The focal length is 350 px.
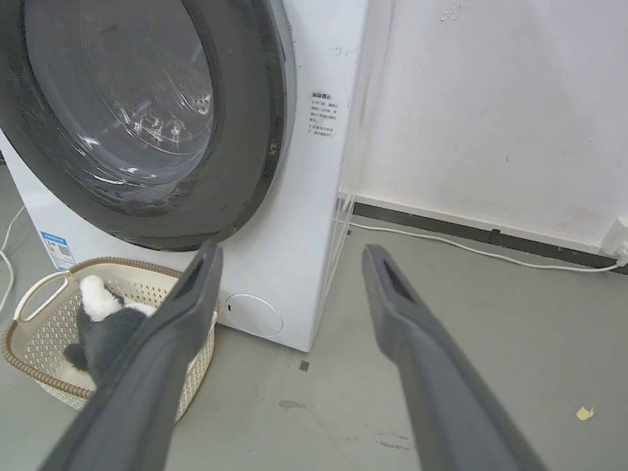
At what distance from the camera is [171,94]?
18.65 inches

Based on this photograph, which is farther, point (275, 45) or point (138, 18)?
point (138, 18)

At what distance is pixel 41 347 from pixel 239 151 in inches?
19.30

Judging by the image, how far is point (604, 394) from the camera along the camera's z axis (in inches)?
26.74

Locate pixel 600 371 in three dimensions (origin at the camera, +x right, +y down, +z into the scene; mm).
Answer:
(572, 272, 720)

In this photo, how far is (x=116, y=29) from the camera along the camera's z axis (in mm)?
433

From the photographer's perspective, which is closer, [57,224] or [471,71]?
[57,224]

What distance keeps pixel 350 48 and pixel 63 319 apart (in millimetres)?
633

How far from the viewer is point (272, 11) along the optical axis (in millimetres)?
311

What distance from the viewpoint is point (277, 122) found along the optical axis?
35.3cm

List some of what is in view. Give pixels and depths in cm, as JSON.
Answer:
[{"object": "door", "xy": [250, 161], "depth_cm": 38.9}]

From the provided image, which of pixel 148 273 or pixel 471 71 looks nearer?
pixel 148 273

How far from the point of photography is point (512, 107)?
815 mm

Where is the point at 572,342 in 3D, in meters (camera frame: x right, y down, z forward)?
(0.554, 0.229, 0.774)

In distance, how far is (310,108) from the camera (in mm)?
382

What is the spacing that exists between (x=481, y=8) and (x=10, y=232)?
128.0cm

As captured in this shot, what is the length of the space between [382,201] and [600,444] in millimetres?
689

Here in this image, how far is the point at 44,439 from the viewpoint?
1.627 feet
